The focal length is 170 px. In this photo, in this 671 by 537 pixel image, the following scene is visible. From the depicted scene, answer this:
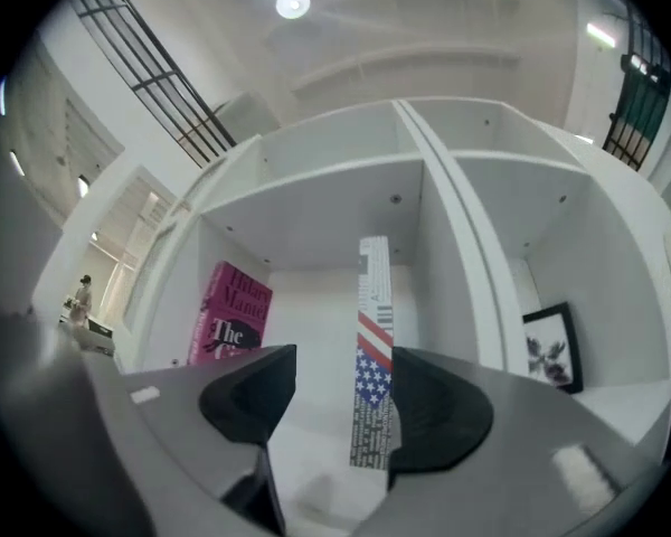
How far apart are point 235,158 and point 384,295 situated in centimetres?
46.9

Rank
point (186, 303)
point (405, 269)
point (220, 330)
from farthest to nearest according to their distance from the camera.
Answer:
1. point (405, 269)
2. point (220, 330)
3. point (186, 303)

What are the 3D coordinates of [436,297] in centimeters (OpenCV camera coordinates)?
(11.5, 3.3, 17.4)

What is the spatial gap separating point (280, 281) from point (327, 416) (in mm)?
336

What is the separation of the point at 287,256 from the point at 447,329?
34.2 cm

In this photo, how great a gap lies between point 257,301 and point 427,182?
1.324 ft

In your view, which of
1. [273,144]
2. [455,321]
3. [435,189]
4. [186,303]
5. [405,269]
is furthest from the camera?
[273,144]

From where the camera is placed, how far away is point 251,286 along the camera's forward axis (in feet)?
1.20

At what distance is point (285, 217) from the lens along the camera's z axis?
27.3cm

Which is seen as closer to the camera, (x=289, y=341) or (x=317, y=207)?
(x=317, y=207)

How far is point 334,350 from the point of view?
0.32 m

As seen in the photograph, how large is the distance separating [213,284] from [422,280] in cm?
37.8

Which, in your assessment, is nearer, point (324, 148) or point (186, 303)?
point (186, 303)

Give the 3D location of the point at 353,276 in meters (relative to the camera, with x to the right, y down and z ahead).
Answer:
(0.042, 0.019, 0.384)

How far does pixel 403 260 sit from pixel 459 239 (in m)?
0.24

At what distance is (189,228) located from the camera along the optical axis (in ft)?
0.84

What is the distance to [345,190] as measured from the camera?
0.699ft

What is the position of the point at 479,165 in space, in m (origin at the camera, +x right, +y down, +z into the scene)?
(0.167, -0.122, 0.141)

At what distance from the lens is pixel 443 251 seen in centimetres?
14.2

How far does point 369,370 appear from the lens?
0.474 feet

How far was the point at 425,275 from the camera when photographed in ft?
0.76

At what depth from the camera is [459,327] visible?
107 millimetres

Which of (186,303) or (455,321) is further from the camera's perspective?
(186,303)
